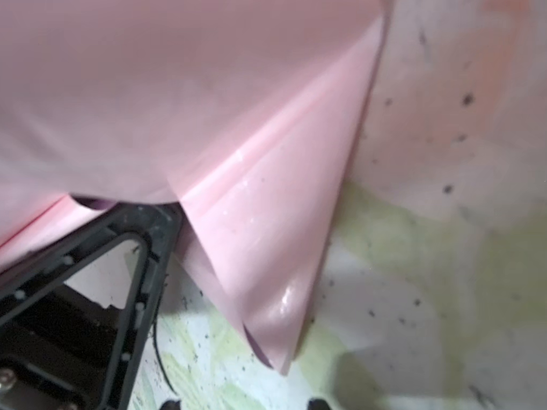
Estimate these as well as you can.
Say the depth of the spot at x=360, y=166. Answer in a sentence.

Looking through the camera, the spot at x=360, y=166 is about 79 millimeters away.

Is it the spot at x=308, y=357 or the spot at x=411, y=209 that's farther from the camera? Answer in a sentence.

Given the spot at x=308, y=357 and the spot at x=411, y=209, the farther one from the lens is the spot at x=308, y=357.

how far away is the spot at x=29, y=359 from the camera in this shot
Answer in a sentence.

The spot at x=29, y=359 has a depth from the camera of 102 millimeters.

For this image, determine the depth of the spot at x=104, y=244. Answer in a sentence.

The camera depth at the spot at x=104, y=244 is 103 millimeters.

